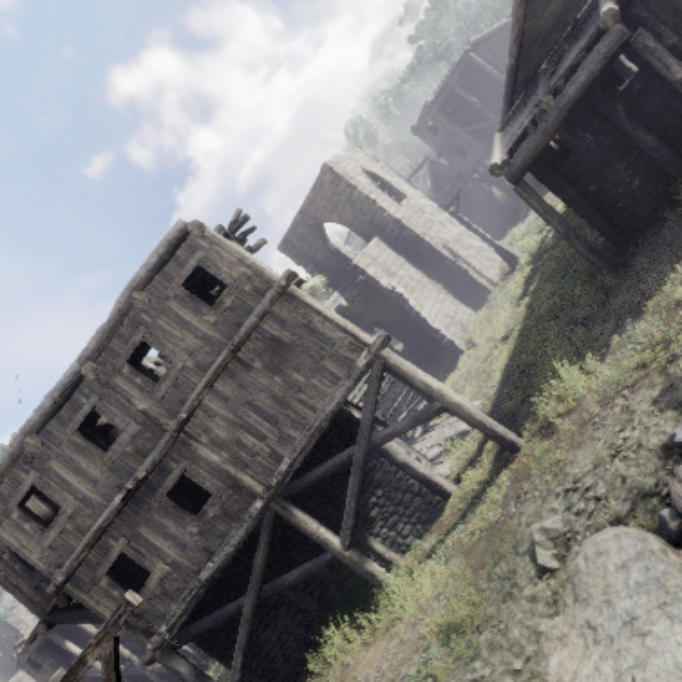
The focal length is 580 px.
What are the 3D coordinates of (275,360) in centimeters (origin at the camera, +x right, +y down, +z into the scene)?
(-159, 54, 1476)

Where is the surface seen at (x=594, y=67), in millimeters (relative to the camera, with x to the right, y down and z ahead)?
(6193, -6615, 13938)

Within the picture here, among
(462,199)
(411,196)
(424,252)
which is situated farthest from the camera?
(462,199)

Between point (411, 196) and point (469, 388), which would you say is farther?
point (411, 196)

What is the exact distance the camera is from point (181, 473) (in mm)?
14574

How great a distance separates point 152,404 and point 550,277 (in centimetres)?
1661

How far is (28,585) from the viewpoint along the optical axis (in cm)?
1688

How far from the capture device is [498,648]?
9.01m

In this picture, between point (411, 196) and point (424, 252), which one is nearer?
point (424, 252)

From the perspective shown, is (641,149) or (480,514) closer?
(480,514)

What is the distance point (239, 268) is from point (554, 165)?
1025 centimetres

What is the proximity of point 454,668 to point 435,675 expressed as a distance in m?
0.40

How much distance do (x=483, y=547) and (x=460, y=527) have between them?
73.2 inches

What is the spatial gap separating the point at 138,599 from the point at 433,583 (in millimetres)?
8347

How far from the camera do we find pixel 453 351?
97.8ft

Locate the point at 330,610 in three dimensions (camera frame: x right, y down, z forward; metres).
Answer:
(-0.27, 7.59, 15.99)

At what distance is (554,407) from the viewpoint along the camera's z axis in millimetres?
13164

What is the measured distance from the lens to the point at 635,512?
8.68m

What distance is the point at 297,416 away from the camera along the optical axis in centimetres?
1464

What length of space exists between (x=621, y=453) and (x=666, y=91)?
10929 millimetres

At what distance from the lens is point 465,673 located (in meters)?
8.90

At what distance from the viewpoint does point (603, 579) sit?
7.94 meters

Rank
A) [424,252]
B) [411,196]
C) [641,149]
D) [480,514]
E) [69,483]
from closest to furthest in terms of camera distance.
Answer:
1. [480,514]
2. [69,483]
3. [641,149]
4. [424,252]
5. [411,196]
